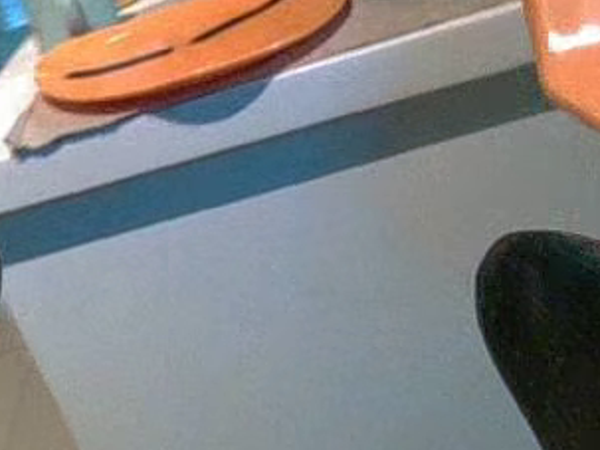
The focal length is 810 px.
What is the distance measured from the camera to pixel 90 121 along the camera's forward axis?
0.45 metres

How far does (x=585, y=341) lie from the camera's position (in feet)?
0.28

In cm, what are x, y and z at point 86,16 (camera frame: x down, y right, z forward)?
(-16.3, -16.7, 60.9)

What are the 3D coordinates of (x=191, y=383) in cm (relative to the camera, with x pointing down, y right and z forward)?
(10.8, -7.5, 55.1)

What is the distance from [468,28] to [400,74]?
0.04 meters

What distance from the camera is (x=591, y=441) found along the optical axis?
8.7 cm

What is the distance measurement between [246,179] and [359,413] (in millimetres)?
196

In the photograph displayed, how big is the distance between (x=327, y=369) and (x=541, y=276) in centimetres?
46.6

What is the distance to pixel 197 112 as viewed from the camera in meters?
0.44

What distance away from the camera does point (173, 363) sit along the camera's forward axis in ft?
1.78

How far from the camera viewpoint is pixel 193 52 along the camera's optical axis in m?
0.48

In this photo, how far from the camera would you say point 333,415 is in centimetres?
57.4

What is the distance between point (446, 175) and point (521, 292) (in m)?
0.39

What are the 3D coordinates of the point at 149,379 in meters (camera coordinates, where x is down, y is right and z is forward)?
(0.105, -0.103, 0.547)

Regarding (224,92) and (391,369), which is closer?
(224,92)

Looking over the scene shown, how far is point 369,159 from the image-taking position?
0.48m

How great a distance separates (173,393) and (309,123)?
218 mm

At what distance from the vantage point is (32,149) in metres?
0.44

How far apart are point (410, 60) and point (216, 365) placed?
0.24 meters
